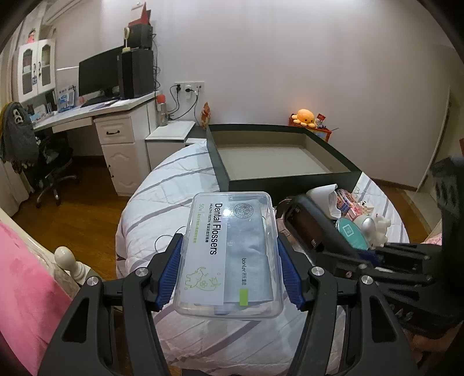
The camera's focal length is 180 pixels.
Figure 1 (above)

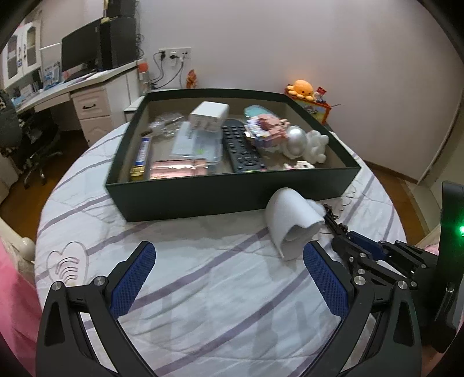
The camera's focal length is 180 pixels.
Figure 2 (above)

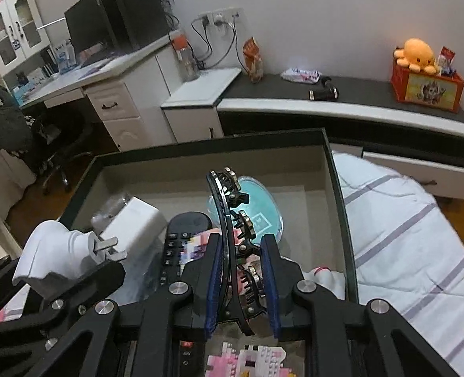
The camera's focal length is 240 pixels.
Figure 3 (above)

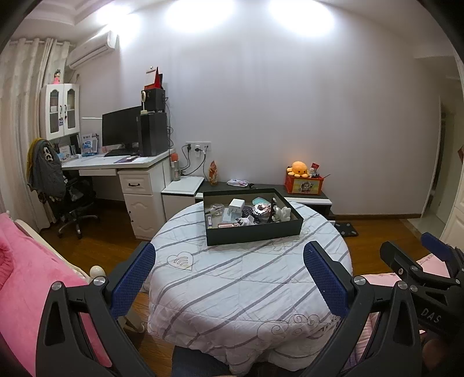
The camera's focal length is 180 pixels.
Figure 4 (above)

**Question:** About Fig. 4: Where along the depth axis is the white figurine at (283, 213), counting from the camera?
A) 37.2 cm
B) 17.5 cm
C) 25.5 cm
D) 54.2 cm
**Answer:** D

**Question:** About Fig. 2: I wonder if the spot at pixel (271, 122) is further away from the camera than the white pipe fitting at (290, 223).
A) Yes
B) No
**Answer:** A

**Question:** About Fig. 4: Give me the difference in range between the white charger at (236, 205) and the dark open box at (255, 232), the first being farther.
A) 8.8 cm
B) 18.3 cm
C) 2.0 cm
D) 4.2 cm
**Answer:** A

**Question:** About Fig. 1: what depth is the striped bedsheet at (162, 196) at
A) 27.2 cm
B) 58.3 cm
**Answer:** A

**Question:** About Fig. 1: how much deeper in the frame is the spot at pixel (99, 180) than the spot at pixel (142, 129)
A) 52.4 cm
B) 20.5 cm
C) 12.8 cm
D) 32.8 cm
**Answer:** D

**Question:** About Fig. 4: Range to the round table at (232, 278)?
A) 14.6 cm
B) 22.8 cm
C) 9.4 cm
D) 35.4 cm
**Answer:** D

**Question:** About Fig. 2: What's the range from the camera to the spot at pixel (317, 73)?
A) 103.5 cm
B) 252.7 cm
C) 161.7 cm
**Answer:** A

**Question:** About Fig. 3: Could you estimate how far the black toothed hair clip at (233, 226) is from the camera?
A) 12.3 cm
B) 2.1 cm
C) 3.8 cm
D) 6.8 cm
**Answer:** A

